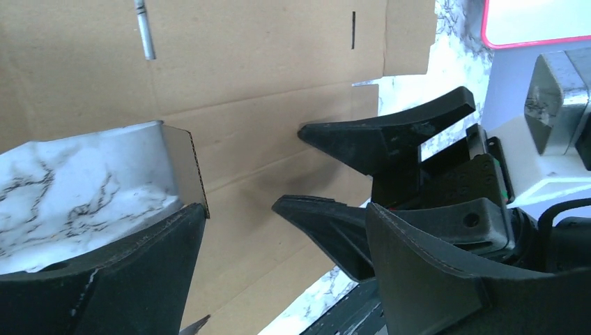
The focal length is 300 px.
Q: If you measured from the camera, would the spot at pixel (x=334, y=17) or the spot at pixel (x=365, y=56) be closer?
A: the spot at pixel (x=334, y=17)
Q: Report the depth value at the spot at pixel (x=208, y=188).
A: 19.4 centimeters
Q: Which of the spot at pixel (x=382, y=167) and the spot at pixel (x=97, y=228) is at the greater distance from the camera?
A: the spot at pixel (x=382, y=167)
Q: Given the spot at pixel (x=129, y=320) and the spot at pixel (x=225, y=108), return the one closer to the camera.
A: the spot at pixel (x=129, y=320)
